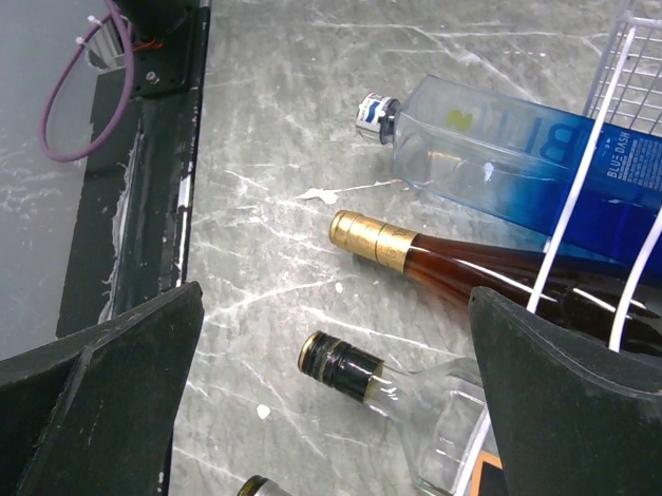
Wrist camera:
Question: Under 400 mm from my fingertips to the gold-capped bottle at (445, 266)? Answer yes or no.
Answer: Yes

